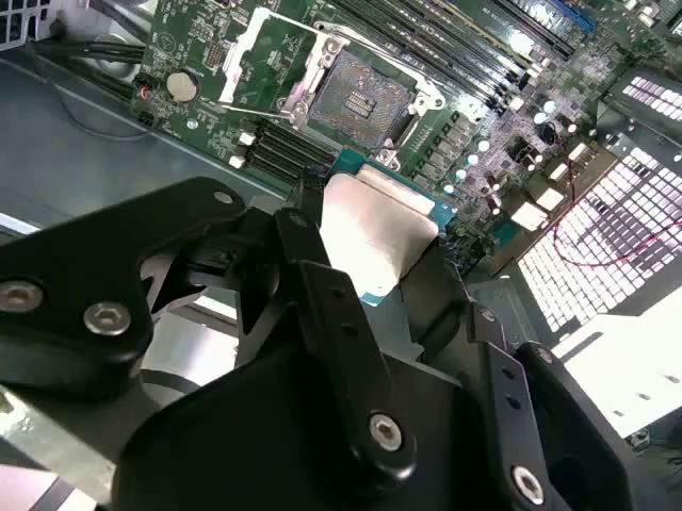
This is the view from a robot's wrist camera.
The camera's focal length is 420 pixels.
In this image, the depth of the green motherboard at (204, 44) is roughly 27.7 centimeters.
In this image, the depth of the cpu cover at (237, 60) is roughly 23.4 centimeters.
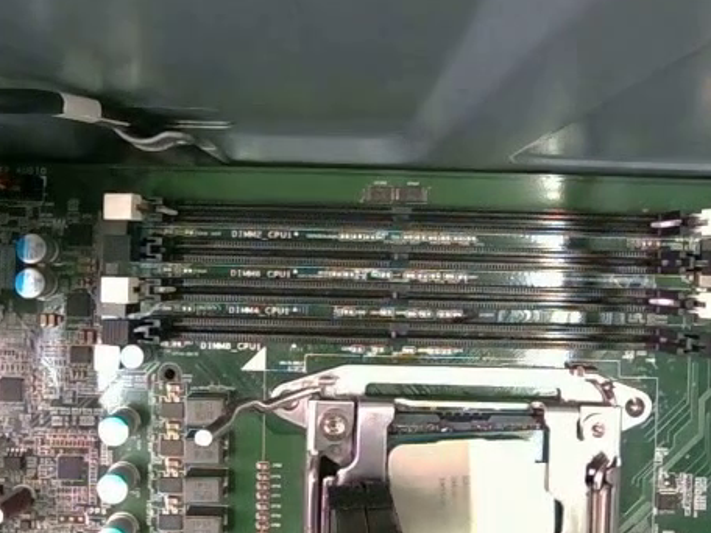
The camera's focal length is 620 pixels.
In this image, the depth of the cpu cover at (357, 438) is roughly 16.0 centimeters.
In this image, the depth of point (510, 192) is roughly 16.9 centimeters.
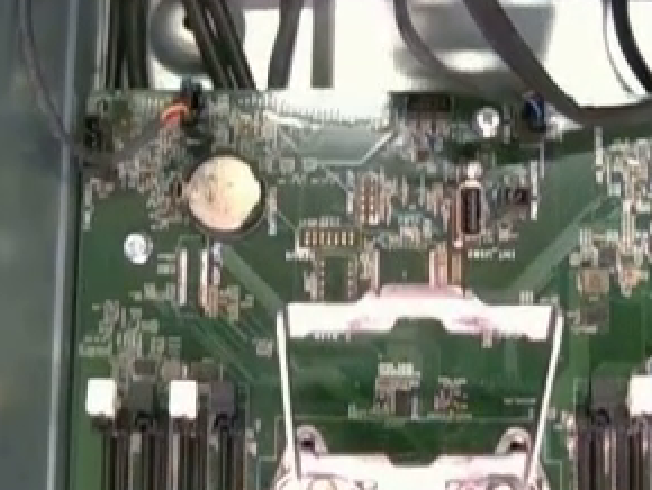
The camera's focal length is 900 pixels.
In this image, the depth of the cpu cover at (421, 304) is roughly 23.4 centimeters.
In this image, the depth of point (358, 430) is roughly 23.4 centimeters.
